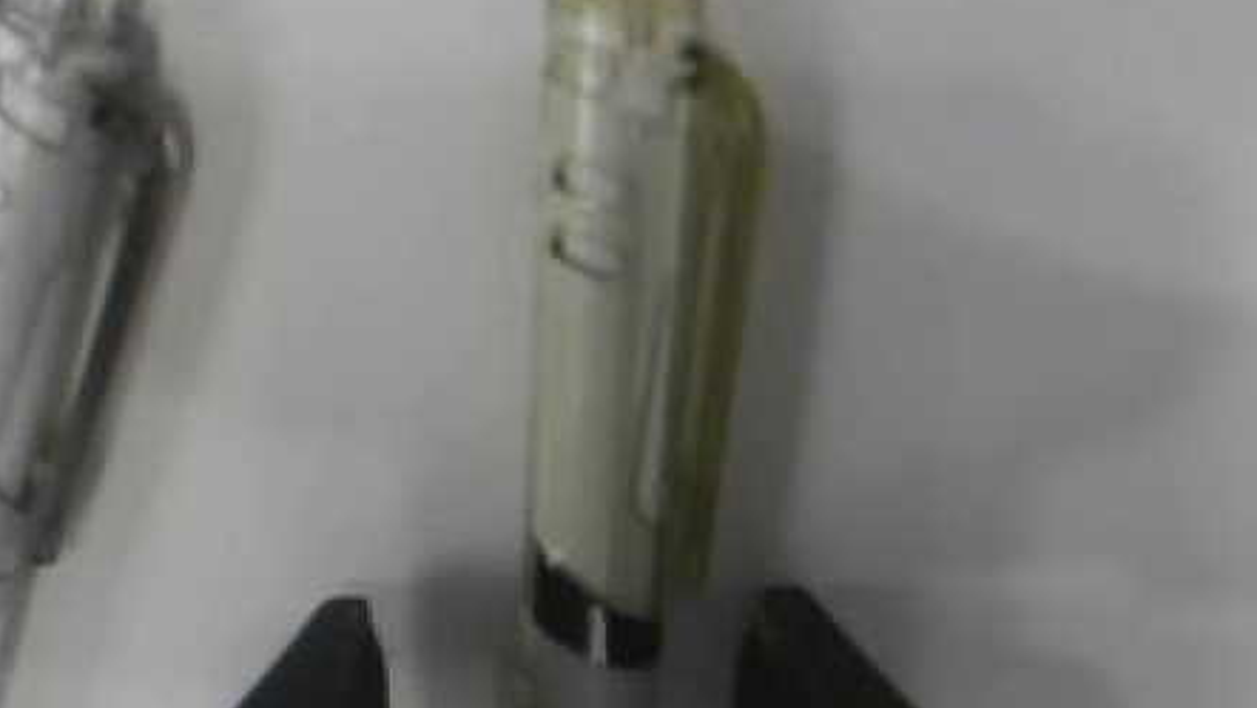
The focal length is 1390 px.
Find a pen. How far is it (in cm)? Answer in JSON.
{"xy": [652, 118], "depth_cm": 9.6}
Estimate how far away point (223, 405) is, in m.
0.118
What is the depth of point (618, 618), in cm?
10.9
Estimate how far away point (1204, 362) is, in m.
0.104
